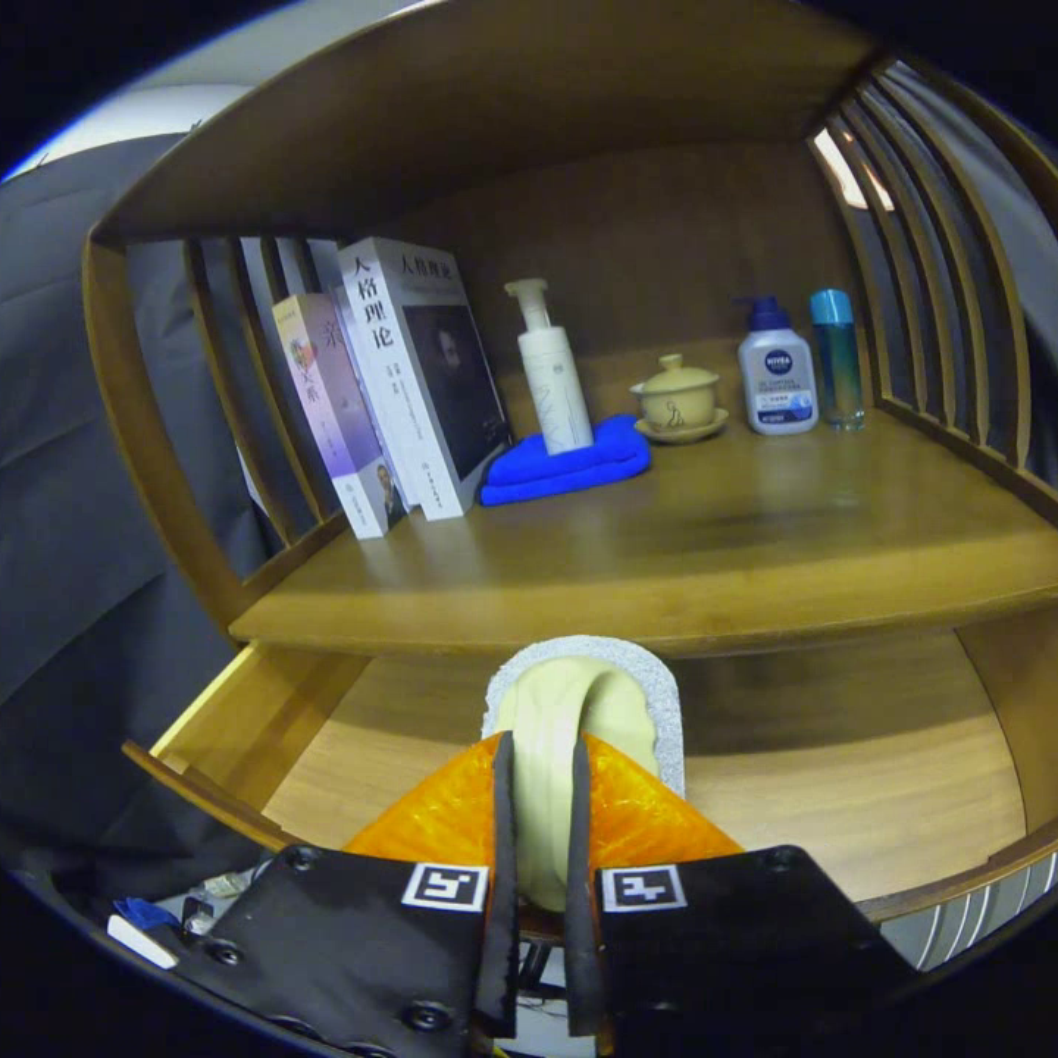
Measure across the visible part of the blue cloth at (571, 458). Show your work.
Physical size ≈ 12.8 cm
Edge pixels: (485, 479), (645, 442)
Size in the image = sqrt((645 - 485)^2 + (479 - 442)^2) = 164 px
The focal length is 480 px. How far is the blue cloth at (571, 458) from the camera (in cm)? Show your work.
Distance from the camera = focal length * physical size / size in the image = 480 * 12.8 / 164 = 37.5 cm
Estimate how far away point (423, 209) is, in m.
0.39
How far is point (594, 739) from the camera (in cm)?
12.5
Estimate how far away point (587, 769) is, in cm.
10.9
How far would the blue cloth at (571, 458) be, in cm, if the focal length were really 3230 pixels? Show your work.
Distance from the camera = focal length * physical size / size in the image = 3230 * 12.8 / 164 = 252.1 cm
